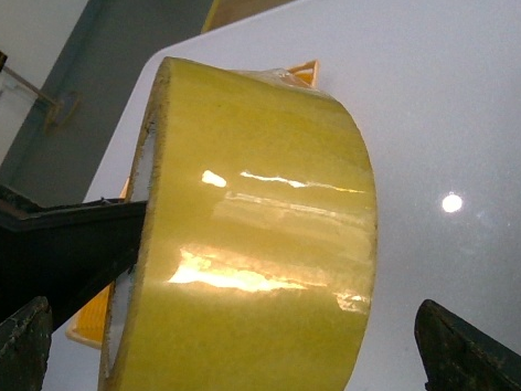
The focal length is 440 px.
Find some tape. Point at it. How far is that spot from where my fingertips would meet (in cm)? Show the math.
Where the fingertips would meet: pixel (232, 311), depth ≈ 10.0 cm
Tape: pixel (237, 315), depth ≈ 8.4 cm
Ahead = object depth − fingertip depth = 8.4 − 10.0 = -1.6 cm
Right of the fingertips ≈ 0.0 cm
Down from the fingertips ≈ -0.3 cm
Distance = √(ahead² + right² + down²) = √((-1.6)² + 0.0² + (-0.3)²) = 1.6 cm
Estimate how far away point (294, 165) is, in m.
0.091
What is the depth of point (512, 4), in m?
0.469
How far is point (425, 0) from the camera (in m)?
0.550
